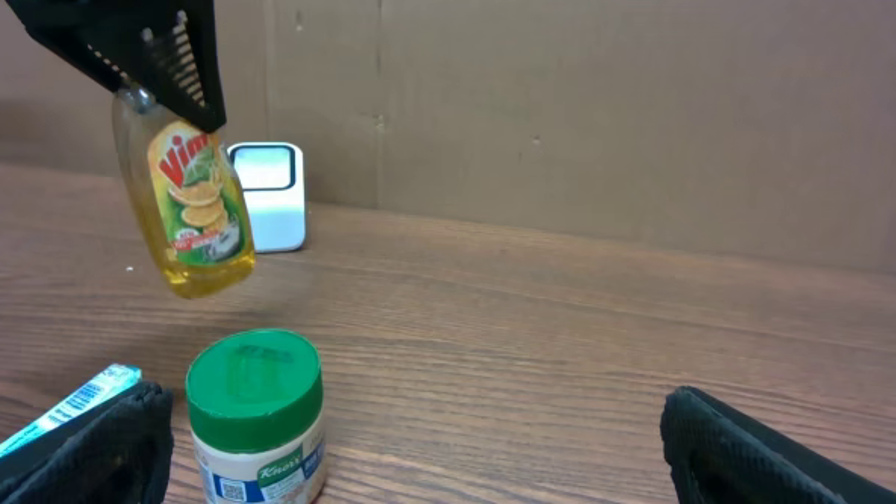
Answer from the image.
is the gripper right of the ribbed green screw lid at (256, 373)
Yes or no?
yes
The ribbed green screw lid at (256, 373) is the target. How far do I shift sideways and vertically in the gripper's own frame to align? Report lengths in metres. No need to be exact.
0.09 left, 0.10 down
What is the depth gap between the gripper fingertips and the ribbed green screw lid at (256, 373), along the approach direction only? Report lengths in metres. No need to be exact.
0.12
